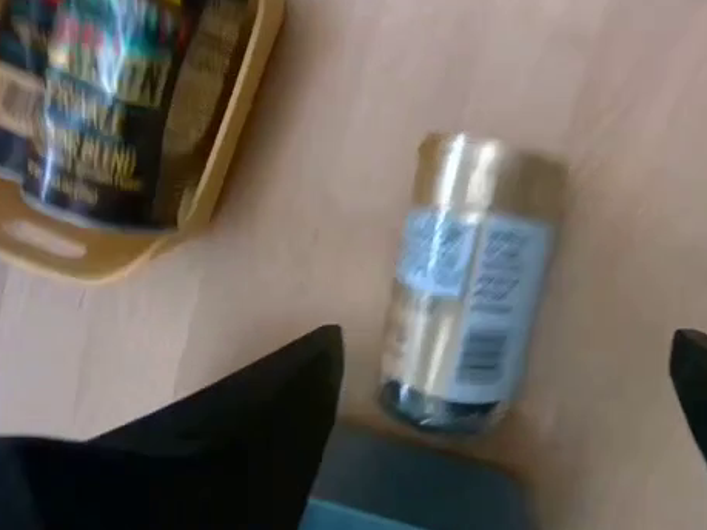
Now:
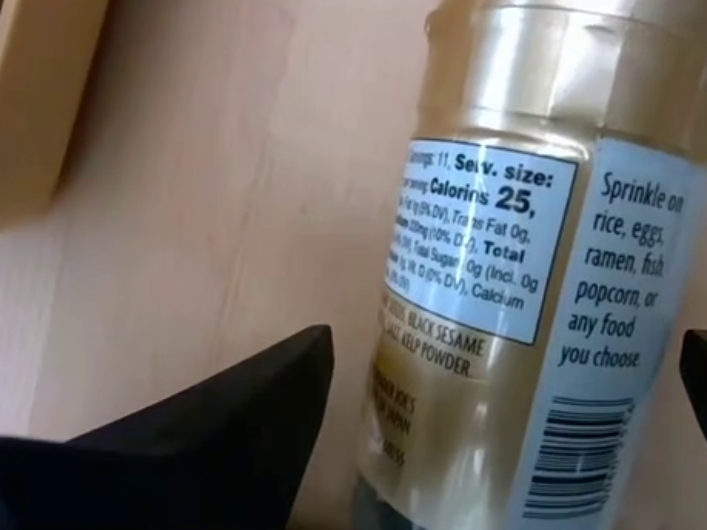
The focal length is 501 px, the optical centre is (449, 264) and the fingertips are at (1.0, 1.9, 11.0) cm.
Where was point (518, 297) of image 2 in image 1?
[452, 283]
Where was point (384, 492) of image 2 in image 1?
[393, 375]
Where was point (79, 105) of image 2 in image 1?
[229, 172]
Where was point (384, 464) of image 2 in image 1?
[394, 362]
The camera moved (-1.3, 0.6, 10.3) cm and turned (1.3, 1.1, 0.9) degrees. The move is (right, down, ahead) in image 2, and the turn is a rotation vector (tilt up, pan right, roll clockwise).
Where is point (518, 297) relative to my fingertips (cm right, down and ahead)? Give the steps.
In image 1: (452, 283)
Lens distortion: small
With the camera's turn undone = (452, 283) rotated by (-1.3, -1.1, -0.9) degrees = (443, 294)
Parallax in x = 443 - 518 = -75 px
Pixels from centre = 443 - 449 = -6 px
Depth = (focal length · move right - pixels from centre · move ahead) / parallax = (501 · (-1.3) - (-6) · 10.3) / (-75) = (-651.3 - (-61.8)) / (-75) = -589.5 / (-75) = 7.9 cm
Right of the camera = (x - centre x) · depth / focal length = (518 - 449) · 7.9 / 501 = 1.1 cm
Down from the camera = (y - centre y) · depth / focal length = (297 - 264) · 7.9 / 501 = 0.5 cm
Offset = (right, down, depth) - fingertips = (1.1, 0.5, 7.9) - (1.0, 1.9, 11.0) = (0.1, -1.4, -3.1) cm
Between the fingers? no
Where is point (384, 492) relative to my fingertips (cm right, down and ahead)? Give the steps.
In image 1: (393, 375)
Lens distortion: small
With the camera's turn undone = (393, 375) rotated by (-1.3, -1.1, -0.9) degrees = (385, 388)
Parallax in y = 388 - 492 = -104 px
Pixels from centre = 388 - 264 = 124 px
Depth = (focal length · move down - pixels from centre · move ahead) / parallax = (501 · 0.6 - 124 · 10.3) / (-104) = (300.6 - 1277.2) / (-104) = -976.6 / (-104) = 9.4 cm
Right of the camera = (x - centre x) · depth / focal length = (384 - 449) · 9.4 / 501 = -1.2 cm
Down from the camera = (y - centre y) · depth / focal length = (492 - 264) · 9.4 / 501 = 4.3 cm
Offset = (right, down, depth) - fingertips = (-1.2, 4.3, 9.4) - (1.0, 1.9, 11.0) = (-2.2, 2.4, -1.6) cm
Between the fingers? maybe
